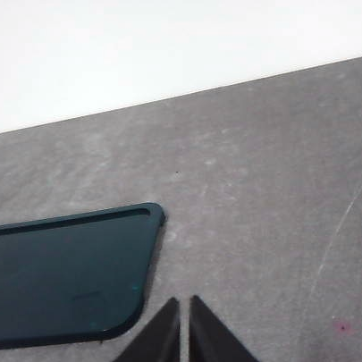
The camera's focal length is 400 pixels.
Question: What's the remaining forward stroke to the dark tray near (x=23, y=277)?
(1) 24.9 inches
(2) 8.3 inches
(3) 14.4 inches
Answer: 2

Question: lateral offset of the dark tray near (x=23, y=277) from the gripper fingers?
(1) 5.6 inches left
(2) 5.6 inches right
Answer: 1

